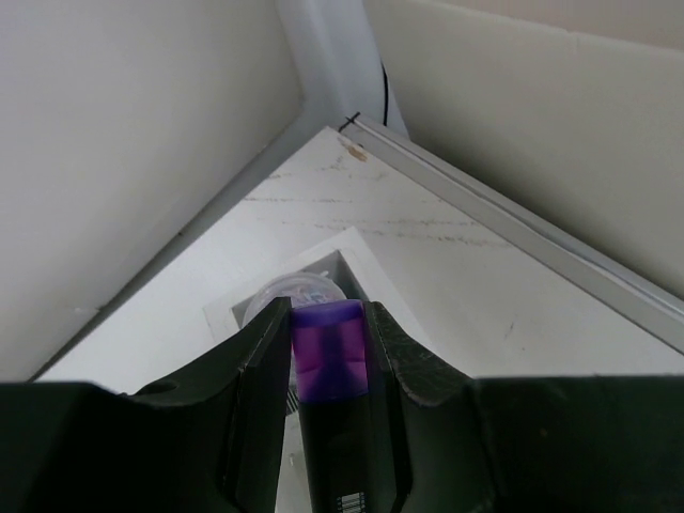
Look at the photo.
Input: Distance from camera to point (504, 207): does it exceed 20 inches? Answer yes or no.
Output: no
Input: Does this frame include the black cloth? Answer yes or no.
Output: no
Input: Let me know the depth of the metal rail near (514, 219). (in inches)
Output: 15.8 inches
